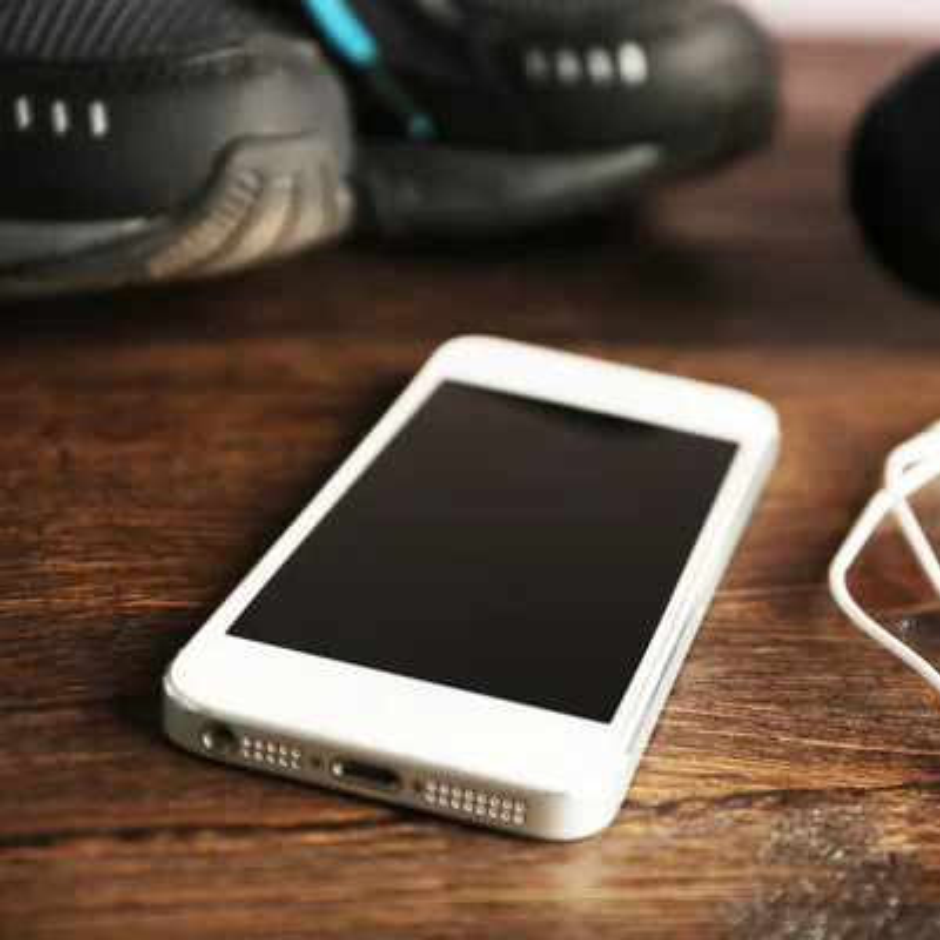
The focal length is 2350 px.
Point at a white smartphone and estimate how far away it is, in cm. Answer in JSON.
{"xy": [485, 591], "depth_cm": 33.0}
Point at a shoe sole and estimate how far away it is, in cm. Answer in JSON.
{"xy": [525, 179], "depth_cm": 40.8}
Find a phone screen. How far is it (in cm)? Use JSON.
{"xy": [501, 553], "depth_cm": 33.8}
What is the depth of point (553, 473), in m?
0.357
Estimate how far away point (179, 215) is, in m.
0.358
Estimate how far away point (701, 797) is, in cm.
31.3
